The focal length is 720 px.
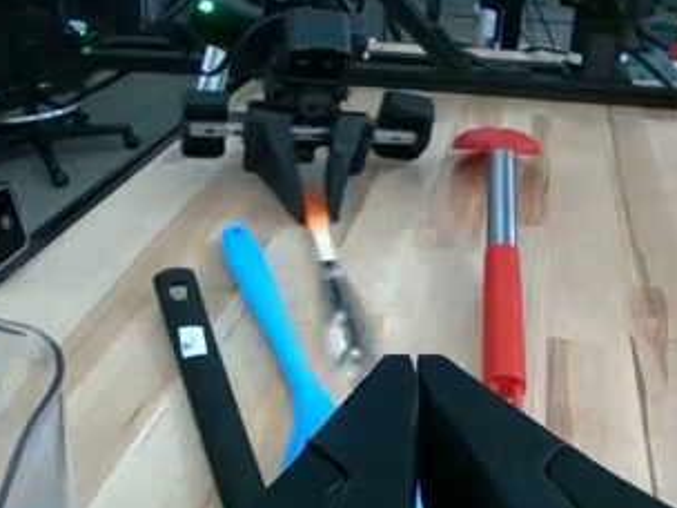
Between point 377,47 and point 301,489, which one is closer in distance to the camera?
point 301,489

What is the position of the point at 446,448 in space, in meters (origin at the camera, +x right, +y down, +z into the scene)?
(0.012, 0.022, 0.081)

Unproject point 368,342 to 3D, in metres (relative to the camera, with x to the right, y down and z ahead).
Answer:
(0.016, 0.046, 0.382)

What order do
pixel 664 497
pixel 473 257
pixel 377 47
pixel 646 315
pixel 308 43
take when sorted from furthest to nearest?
pixel 377 47
pixel 308 43
pixel 473 257
pixel 646 315
pixel 664 497

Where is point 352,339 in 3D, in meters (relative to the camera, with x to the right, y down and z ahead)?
(0.008, 0.045, 0.384)

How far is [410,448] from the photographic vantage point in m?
0.077

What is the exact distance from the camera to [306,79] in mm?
524

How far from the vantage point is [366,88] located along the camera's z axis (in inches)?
30.01

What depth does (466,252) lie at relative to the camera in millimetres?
464

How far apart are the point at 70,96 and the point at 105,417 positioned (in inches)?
109.15

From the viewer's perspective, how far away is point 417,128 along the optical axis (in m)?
0.557

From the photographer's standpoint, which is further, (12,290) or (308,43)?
(308,43)

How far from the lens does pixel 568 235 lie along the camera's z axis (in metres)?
0.480

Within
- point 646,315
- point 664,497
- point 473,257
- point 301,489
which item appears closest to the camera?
point 301,489

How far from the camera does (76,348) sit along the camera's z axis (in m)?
0.381

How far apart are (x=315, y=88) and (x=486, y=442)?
1.558 ft

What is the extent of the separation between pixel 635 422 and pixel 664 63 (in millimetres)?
510

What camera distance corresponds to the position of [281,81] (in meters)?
0.531

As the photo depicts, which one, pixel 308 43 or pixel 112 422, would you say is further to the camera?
pixel 308 43

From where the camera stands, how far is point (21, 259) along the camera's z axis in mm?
450

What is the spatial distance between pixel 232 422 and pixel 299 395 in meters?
0.033

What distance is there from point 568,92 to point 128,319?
0.506 metres

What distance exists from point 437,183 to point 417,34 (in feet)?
0.854
